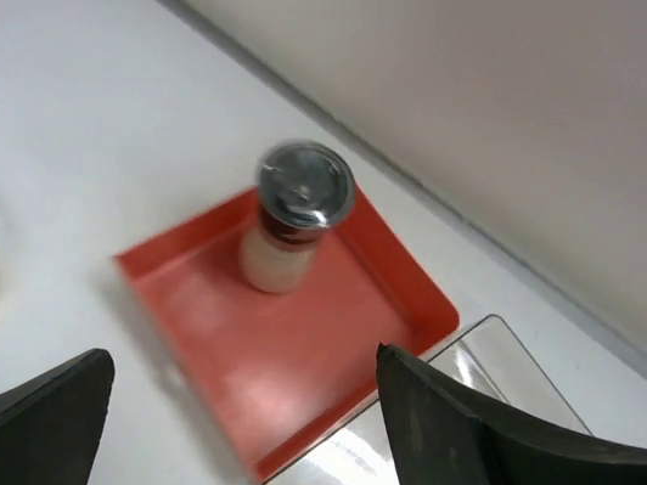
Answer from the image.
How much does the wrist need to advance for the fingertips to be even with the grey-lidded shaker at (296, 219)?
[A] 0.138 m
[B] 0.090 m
[A]
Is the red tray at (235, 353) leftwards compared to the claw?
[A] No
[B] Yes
[B]
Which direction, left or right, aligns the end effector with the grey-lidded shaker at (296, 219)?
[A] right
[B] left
[A]
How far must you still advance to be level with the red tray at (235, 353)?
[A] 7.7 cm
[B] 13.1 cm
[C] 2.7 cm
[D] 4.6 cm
[B]
